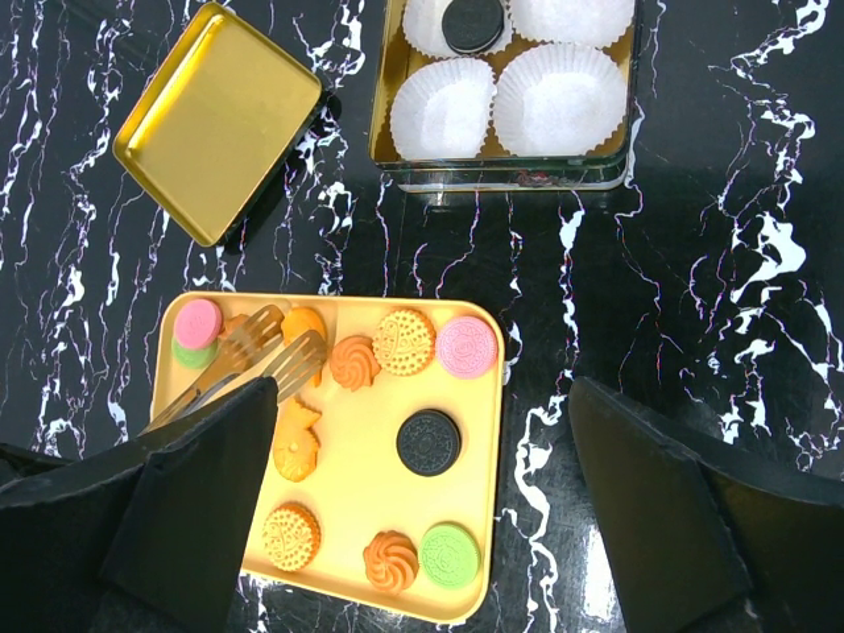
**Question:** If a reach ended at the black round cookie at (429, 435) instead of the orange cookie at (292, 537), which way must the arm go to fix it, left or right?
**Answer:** left

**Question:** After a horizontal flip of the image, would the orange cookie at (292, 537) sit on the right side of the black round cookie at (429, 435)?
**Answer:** yes

